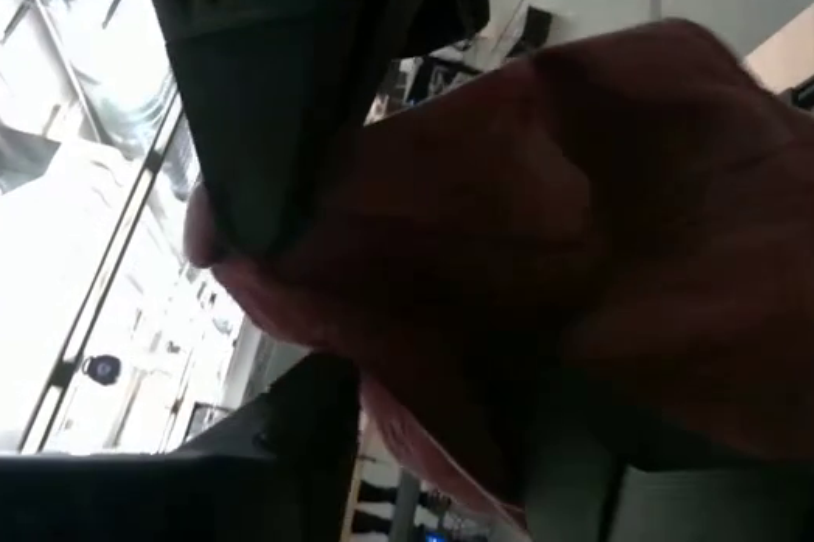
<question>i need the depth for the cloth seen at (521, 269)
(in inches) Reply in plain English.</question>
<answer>The cloth seen at (521, 269) lies at roughly 3.6 in from the camera.</answer>
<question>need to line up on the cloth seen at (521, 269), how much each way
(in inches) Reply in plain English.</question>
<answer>Aligning the claw with the cloth seen at (521, 269) in the gripper frame takes 0.5 in to the right and 0.9 in up.</answer>
